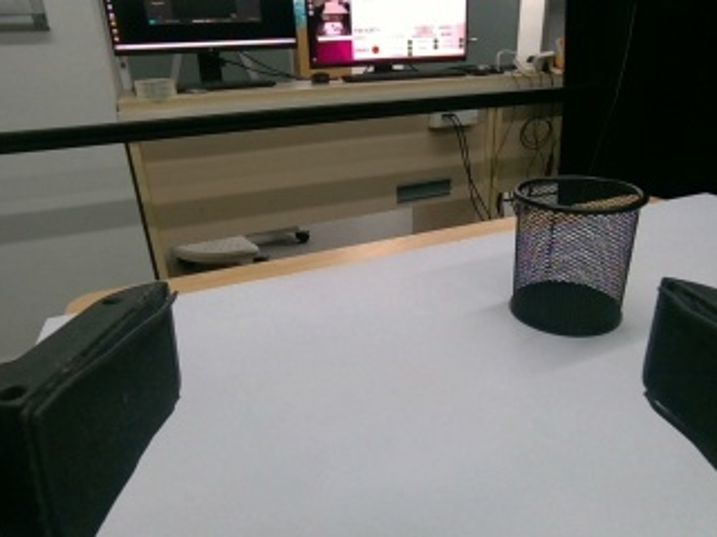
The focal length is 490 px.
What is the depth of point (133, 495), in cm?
23.6
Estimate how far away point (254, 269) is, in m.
0.546
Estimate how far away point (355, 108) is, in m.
1.176
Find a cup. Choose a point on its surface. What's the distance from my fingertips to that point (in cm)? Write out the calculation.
Where the fingertips would meet: pixel (400, 300), depth ≈ 11.4 cm
Cup: pixel (574, 256), depth ≈ 33.0 cm
Forward = object depth − fingertip depth = 33.0 − 11.4 = 21.6 cm
Right of the fingertips ≈ 13.7 cm
Down from the fingertips ≈ -1.6 cm
Straight-line distance = √(forward² + right² + down²) = √(21.6² + 13.7² + (-1.6)²) = 25.6 cm
